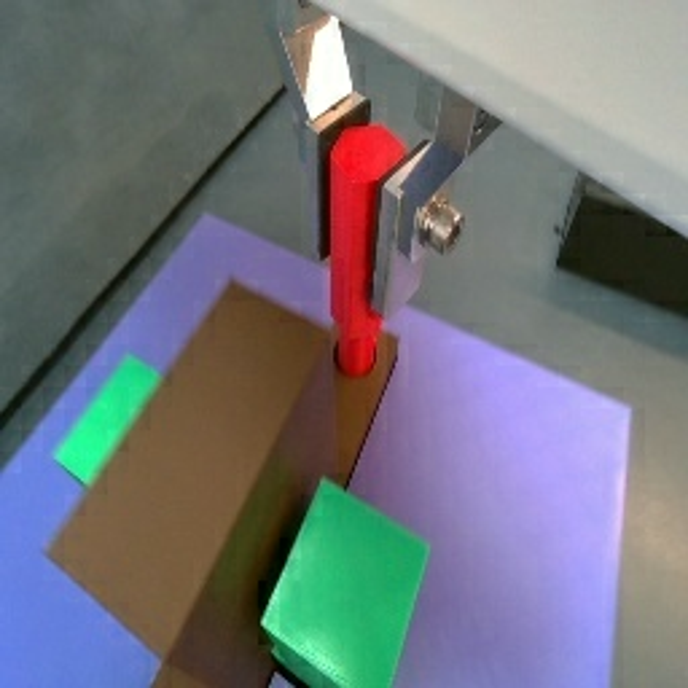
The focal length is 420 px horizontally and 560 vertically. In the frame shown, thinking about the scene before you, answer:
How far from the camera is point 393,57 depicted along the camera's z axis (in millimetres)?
441

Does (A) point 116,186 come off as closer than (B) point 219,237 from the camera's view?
No

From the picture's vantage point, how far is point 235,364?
97 mm

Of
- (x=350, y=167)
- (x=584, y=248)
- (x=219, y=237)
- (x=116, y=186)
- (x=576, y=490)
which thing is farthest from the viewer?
(x=116, y=186)

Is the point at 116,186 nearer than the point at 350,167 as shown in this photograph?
No

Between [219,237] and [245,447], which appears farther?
[219,237]

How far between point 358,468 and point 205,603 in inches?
3.81

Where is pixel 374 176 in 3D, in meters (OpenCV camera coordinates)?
(0.011, -0.037, 0.122)

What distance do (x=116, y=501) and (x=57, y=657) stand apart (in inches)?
3.75

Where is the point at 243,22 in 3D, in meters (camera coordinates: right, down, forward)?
(-0.085, -0.224, 0.384)

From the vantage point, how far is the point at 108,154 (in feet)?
0.97

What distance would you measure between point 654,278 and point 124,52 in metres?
0.38

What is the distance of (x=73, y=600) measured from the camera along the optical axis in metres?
0.15

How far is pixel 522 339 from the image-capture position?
26.4 centimetres

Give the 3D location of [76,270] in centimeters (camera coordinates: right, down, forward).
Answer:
(-17.1, -3.8, 27.6)

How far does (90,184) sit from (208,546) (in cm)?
27.6

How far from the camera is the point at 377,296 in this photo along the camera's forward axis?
0.14 metres

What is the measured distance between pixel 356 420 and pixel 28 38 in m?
0.29

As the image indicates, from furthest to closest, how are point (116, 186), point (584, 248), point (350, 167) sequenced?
point (116, 186), point (584, 248), point (350, 167)

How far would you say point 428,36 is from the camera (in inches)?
2.72

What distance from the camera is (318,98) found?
0.412 ft

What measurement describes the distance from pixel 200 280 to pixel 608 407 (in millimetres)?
198

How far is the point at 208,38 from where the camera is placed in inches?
14.09
